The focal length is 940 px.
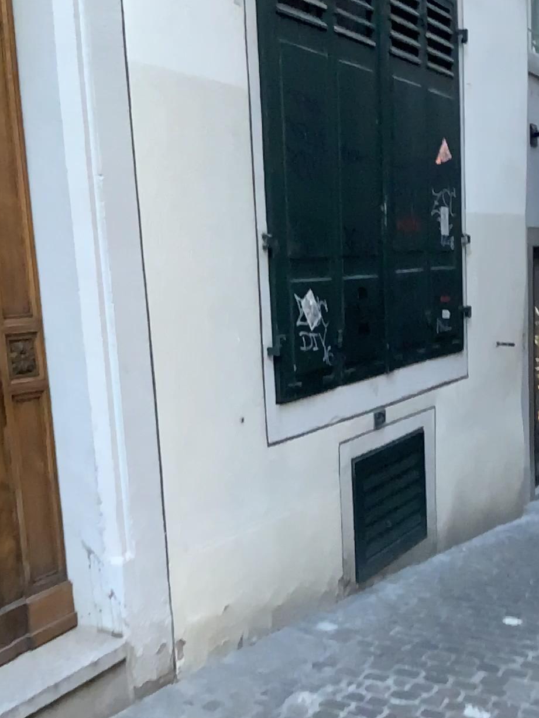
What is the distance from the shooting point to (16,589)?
2.97 m

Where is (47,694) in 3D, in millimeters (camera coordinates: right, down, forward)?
(-651, 985, 2725)

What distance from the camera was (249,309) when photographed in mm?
3635

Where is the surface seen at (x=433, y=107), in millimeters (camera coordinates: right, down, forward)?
(874, -1336, 5041)

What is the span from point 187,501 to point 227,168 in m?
1.22

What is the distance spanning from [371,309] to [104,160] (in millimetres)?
1860

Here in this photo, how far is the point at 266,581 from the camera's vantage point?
3784mm

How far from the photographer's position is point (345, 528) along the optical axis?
4.38 m

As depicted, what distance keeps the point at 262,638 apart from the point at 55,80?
2.23 metres

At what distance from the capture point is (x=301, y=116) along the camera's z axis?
12.8ft

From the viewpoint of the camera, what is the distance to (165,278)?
3.21 m

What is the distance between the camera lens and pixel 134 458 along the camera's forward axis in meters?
3.09

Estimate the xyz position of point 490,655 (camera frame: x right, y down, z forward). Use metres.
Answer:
(0.88, 1.18, 3.62)

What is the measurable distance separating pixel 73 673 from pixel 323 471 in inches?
65.0

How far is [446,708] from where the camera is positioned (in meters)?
3.09

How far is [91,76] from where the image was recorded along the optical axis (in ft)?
9.73
